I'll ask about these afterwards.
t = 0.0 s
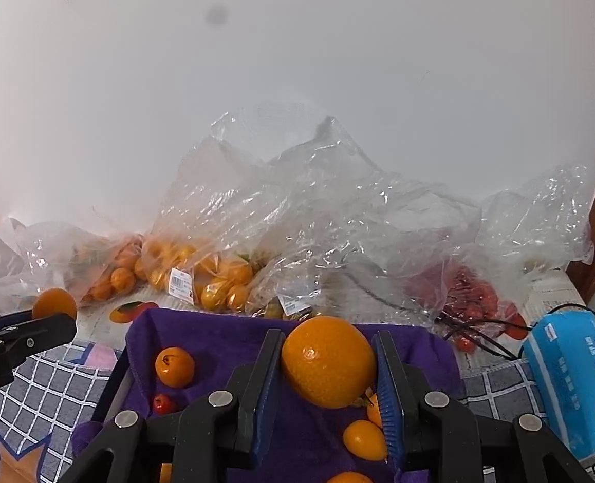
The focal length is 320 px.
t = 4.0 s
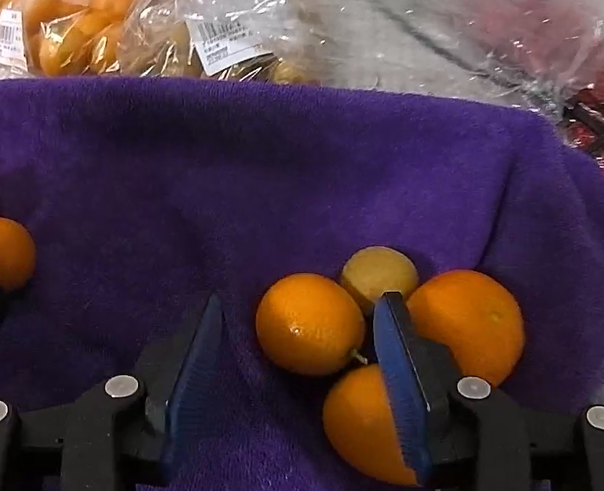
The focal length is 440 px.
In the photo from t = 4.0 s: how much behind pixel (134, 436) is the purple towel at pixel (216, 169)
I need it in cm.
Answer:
approx. 11.0 centimeters
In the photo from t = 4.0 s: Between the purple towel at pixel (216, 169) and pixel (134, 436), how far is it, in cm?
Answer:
approx. 12.9 centimeters
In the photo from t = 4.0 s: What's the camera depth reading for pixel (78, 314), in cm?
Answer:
approx. 15.5 centimeters
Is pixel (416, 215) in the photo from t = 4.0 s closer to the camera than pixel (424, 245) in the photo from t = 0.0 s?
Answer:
yes
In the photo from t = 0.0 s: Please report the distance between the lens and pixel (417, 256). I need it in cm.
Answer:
approx. 26.5 centimeters
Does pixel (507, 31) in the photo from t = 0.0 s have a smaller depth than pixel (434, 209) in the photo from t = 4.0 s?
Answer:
no
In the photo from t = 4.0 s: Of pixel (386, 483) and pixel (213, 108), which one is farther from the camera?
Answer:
pixel (213, 108)
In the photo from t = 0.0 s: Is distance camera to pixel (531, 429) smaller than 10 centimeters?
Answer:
yes
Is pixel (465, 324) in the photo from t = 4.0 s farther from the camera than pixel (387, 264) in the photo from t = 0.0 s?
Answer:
no
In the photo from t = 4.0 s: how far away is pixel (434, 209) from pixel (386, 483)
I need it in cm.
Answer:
approx. 9.9 centimeters
